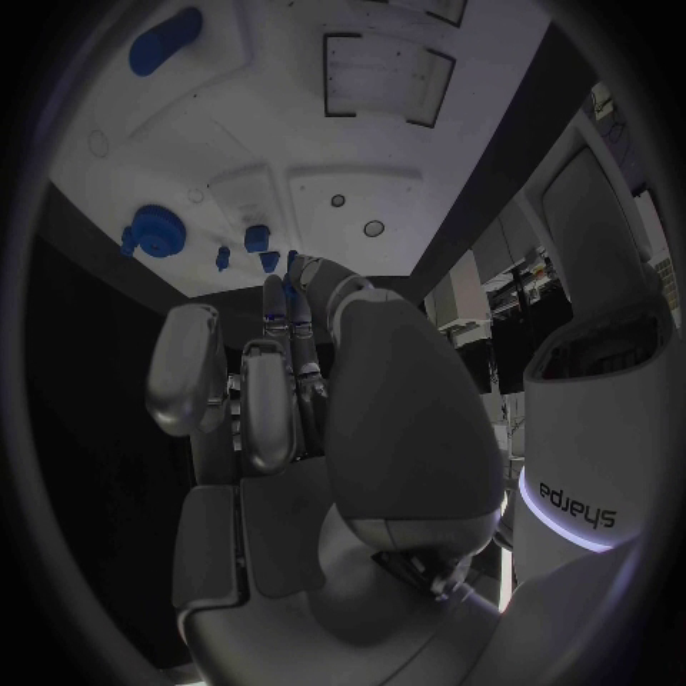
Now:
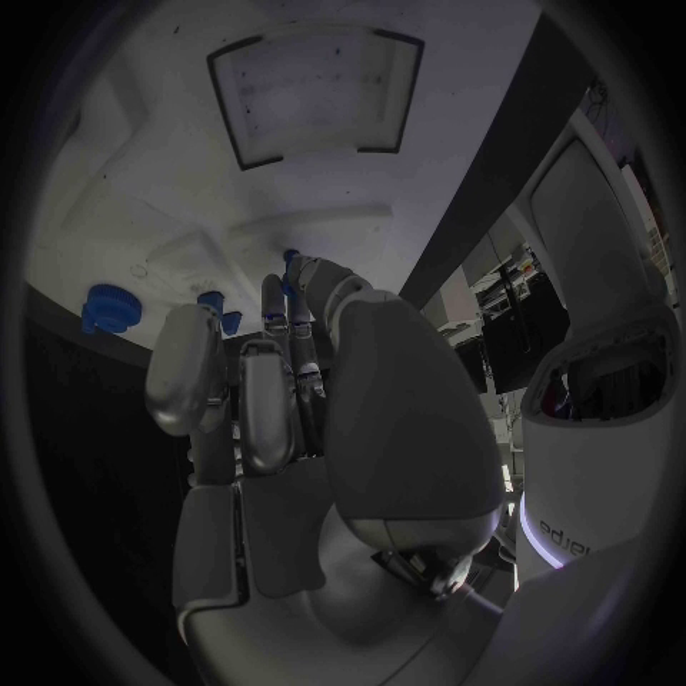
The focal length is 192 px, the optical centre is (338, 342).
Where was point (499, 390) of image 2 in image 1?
[503, 392]
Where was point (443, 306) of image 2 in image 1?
[454, 298]
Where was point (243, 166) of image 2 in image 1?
[327, 113]
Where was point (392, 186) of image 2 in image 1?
[424, 156]
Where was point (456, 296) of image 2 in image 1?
[467, 290]
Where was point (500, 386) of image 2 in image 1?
[504, 389]
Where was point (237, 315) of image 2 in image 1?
[276, 255]
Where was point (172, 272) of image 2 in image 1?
[229, 200]
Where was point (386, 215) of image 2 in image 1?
[418, 179]
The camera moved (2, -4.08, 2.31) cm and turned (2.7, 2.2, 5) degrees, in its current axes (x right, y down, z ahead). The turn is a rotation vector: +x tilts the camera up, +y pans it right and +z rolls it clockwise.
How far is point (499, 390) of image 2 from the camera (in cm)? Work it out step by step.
Match in image 1: (503, 392)
Lens distortion: too large to triangulate
Depth by eye ≈ 85.3 cm
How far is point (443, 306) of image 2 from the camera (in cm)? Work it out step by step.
Match in image 1: (454, 298)
Lens distortion: too large to triangulate
Depth by eye ≈ 122.8 cm
